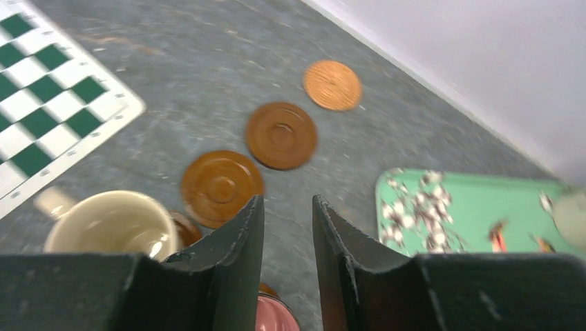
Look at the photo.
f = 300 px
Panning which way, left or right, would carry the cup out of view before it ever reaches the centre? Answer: right
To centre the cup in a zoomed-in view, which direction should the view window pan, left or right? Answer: left
